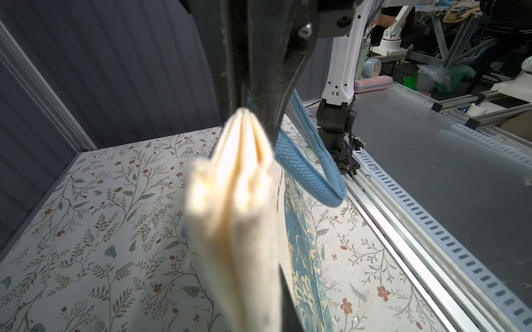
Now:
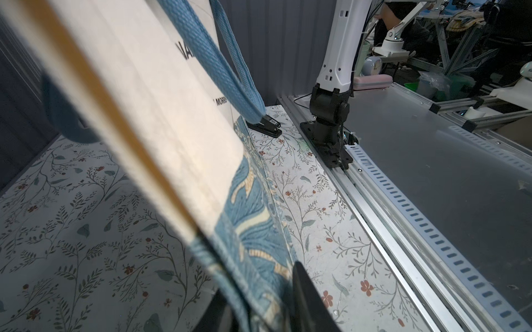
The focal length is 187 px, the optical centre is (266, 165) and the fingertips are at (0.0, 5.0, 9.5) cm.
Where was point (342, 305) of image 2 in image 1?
[361, 311]
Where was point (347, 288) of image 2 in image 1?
[365, 295]
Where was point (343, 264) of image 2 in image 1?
[359, 271]
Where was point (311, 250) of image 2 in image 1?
[327, 259]
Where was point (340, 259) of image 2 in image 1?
[356, 266]
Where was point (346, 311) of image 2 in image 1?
[366, 317]
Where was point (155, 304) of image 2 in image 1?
[185, 320]
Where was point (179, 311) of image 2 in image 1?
[208, 325]
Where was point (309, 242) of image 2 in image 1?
[324, 251]
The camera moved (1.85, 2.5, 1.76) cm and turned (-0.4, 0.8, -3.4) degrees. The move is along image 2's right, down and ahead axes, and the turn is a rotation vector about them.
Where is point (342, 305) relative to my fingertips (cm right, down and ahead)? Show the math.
In image 1: (361, 311)
Lens distortion: small
With the camera's turn undone = (361, 311) rotated by (0.4, -0.8, 3.4) degrees = (349, 313)
Disparity in y = 313 - 305 = 8 px, too small to triangulate
Depth by eye ≈ 26.2 cm
Right of the camera ≈ 10.7 cm
Down from the camera ≈ 18.5 cm
From the fingertips = (right, down, depth) - fingertips = (10.7, 18.5, 26.2) - (0.0, 5.0, 9.5) = (10.7, 13.5, 16.7) cm
Between the fingers? no
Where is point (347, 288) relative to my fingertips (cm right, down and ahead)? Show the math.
In image 1: (365, 295)
Lens distortion: small, but non-square pixels can throw off triangulation
Depth by eye ≈ 27.6 cm
Right of the camera ≈ 12.1 cm
Down from the camera ≈ 17.2 cm
From the fingertips = (right, down, depth) - fingertips = (12.1, 17.2, 27.6) - (0.0, 5.0, 9.5) = (12.1, 12.2, 18.1) cm
Between the fingers? no
